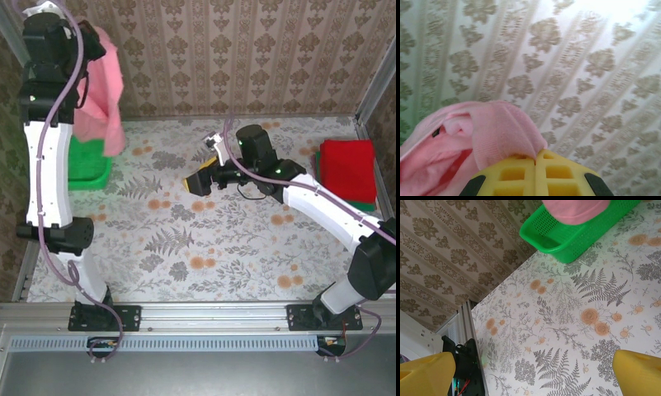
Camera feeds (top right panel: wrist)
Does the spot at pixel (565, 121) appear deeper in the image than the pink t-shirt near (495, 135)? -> Yes
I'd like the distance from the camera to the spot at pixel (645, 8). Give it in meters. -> 0.299 meters from the camera.
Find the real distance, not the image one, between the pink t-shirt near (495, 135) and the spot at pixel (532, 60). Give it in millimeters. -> Around 283 millimeters, point to point.
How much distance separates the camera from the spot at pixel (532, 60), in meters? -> Estimated at 0.358 meters.
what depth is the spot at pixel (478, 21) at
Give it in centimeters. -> I'd say 31.6 centimeters.
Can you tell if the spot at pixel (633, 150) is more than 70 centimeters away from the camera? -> No
